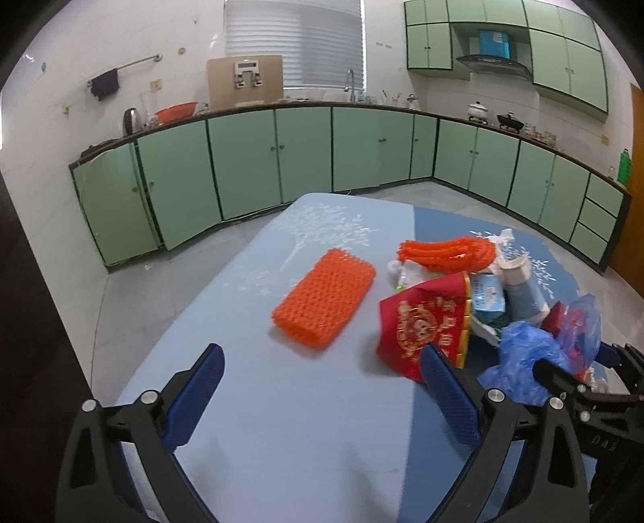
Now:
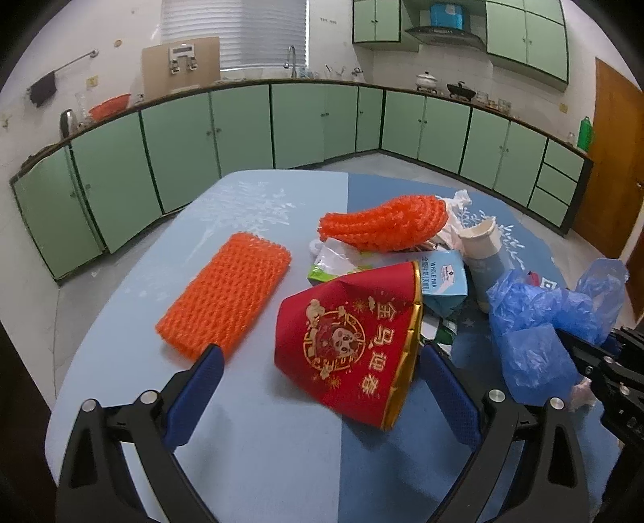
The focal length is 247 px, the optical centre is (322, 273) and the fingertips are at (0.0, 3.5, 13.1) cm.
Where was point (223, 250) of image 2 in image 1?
[323, 260]
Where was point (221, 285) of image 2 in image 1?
[327, 287]
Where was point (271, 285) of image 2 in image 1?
[363, 291]
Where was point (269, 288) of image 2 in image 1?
[362, 293]
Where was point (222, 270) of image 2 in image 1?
[326, 276]
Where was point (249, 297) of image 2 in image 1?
[350, 298]
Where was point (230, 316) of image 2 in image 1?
[338, 310]
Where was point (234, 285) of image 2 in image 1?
[338, 288]
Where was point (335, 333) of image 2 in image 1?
[416, 323]
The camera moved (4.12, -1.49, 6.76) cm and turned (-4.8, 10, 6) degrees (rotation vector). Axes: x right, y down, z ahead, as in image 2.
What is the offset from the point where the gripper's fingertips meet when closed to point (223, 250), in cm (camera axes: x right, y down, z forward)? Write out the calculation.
Same point in image 1: (323, 260)
Lens distortion: too large to triangulate
Depth ~ 21.6 cm
Right of the camera ~ -9.2 cm
Down from the camera ~ -2.2 cm
Offset = (right, down, depth) - fingertips = (-9.2, -2.2, 21.6) - (0.0, 3.5, 13.1) = (-9.2, -5.7, 8.5) cm
Is that point where the fingertips would close? no
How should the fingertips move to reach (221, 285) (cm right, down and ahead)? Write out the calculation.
Same point in image 1: (327, 287)
Lens distortion: too large to triangulate
Depth ~ 18.3 cm
Right of the camera ~ -7.9 cm
Down from the camera ~ 1.0 cm
Offset = (right, down, depth) - fingertips = (-7.9, 1.0, 18.3) - (0.0, 3.5, 13.1) = (-7.9, -2.5, 5.2) cm
Is that point where the fingertips would close? no
